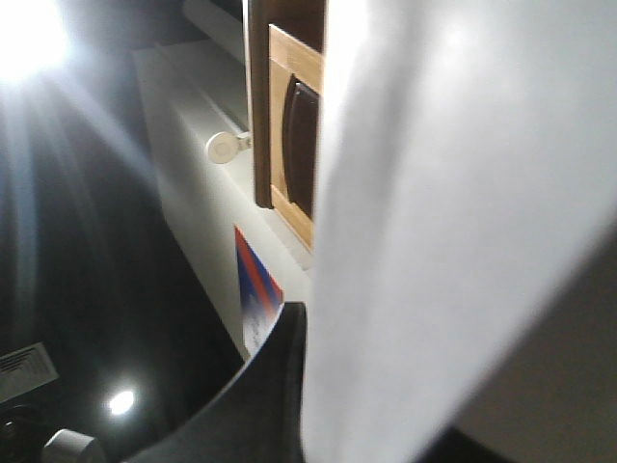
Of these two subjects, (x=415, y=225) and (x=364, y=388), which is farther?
(x=364, y=388)

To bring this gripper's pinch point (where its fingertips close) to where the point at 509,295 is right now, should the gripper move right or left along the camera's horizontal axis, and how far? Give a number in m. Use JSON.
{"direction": "right", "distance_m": 0.021}

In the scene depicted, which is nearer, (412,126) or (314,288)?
(412,126)

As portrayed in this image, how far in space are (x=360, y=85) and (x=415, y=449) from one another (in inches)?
1.97

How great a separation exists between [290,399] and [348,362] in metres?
0.01

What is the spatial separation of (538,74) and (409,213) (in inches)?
0.83

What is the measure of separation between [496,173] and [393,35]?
27 mm

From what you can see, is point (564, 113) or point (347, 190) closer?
point (564, 113)

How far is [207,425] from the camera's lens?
0.07 m

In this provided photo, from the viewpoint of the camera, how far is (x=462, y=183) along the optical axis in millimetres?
51

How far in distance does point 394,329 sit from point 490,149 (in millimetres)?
27

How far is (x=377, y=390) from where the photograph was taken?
0.08 m

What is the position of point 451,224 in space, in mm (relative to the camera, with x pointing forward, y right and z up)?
(52, 15, -1)

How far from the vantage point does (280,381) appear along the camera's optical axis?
8.0 cm

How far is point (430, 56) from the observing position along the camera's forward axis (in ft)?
0.18

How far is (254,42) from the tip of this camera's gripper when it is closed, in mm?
805

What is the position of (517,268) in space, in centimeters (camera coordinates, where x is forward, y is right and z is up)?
(5.1, 2.2, -0.6)

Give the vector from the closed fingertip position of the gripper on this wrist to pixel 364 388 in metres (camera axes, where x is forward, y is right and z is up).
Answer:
(-0.038, 0.009, 0.000)

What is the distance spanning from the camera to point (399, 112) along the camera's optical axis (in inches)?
2.44

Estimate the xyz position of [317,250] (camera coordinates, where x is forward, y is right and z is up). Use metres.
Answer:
(0.080, 0.001, -0.006)

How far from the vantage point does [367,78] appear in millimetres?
69

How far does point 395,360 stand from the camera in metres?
0.06

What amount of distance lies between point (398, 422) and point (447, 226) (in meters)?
0.03

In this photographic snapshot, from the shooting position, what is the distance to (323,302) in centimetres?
8.2

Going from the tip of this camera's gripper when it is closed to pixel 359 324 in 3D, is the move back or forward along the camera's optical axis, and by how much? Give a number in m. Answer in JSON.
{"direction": "back", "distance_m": 0.049}
